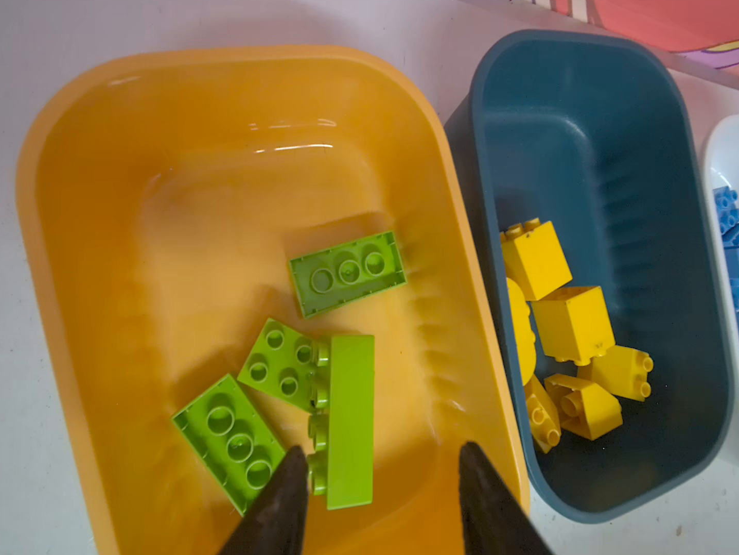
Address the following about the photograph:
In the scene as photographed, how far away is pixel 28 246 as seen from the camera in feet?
0.375

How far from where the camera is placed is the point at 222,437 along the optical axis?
17.6cm

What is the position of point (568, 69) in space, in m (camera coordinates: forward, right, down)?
(0.214, 0.127, -0.123)

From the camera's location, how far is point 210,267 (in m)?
0.187

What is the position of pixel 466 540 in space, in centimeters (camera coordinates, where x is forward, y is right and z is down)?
(9.0, 2.5, 6.4)

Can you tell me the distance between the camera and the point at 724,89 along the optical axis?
33.9 cm

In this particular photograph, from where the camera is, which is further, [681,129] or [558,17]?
[558,17]

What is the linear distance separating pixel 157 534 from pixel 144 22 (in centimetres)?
23.3

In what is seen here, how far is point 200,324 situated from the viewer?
18.5cm

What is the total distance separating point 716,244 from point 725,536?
0.851 feet

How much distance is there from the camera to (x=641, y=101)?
22.7cm

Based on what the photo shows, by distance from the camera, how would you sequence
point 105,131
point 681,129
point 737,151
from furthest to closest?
point 737,151 → point 681,129 → point 105,131

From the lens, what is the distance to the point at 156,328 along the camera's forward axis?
17.5 centimetres

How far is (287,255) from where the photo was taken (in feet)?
0.655

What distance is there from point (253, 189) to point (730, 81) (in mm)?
523

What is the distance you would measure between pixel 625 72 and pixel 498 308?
0.180 meters

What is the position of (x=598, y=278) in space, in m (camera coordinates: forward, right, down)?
(0.267, 0.180, 0.001)

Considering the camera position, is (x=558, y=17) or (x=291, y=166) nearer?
(x=291, y=166)

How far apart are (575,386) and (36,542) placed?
29.6 cm

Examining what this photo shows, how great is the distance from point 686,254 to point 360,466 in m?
0.244

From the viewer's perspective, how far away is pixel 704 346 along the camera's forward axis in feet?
0.723

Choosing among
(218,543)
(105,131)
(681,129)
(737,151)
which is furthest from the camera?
(737,151)
